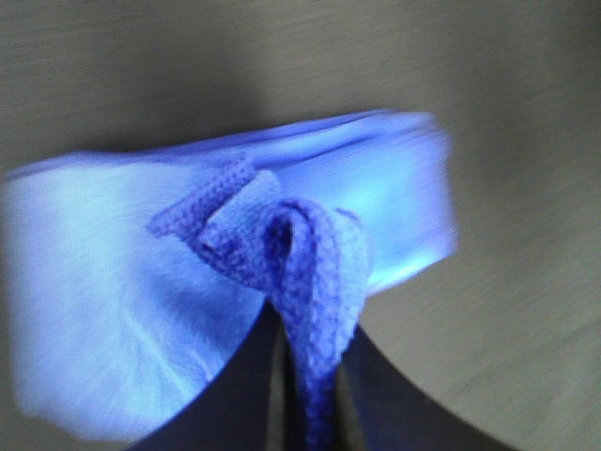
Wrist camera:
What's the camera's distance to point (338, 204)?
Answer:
23.1 centimeters.
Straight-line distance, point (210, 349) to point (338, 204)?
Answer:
9.2 centimeters.
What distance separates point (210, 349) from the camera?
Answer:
18.7 centimeters.
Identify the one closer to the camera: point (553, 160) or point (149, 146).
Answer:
Point (149, 146).
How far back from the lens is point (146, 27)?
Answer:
20.6 centimeters.
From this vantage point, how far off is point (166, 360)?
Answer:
18.9 centimeters.
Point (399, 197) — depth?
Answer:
24.5 centimeters.
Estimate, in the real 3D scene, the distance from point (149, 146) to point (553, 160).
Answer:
24.8 centimeters.
